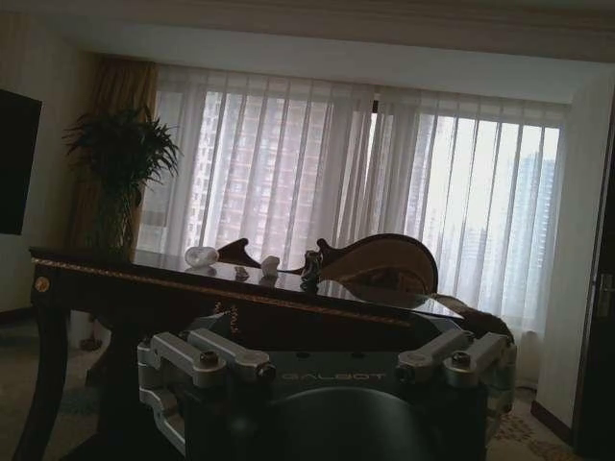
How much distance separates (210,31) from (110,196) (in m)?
1.333

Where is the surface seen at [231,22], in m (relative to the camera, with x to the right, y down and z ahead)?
(-0.476, -1.382, 2.442)

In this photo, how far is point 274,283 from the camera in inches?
39.85

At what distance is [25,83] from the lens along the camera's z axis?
2.662 meters

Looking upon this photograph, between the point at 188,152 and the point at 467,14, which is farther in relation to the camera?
the point at 188,152

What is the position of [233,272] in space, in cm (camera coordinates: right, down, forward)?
(-20.8, 11.6, 112.4)

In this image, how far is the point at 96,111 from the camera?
3277 mm

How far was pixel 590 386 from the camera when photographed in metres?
2.015

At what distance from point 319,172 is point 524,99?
66.57 inches

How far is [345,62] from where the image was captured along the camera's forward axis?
8.962 ft

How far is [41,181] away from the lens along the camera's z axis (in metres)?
2.950

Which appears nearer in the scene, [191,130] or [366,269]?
[366,269]

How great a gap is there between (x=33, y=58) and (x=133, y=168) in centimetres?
110.9

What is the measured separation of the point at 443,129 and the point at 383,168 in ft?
1.948

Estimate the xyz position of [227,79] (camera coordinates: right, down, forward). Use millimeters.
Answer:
(-685, -1382, 3351)

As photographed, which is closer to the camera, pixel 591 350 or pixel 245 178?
pixel 591 350

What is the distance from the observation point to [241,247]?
105.71 inches

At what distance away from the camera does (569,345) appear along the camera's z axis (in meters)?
2.256

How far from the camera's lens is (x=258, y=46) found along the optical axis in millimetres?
2653

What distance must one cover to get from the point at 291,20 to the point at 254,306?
2.110 meters

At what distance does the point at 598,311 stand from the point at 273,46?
2572 mm
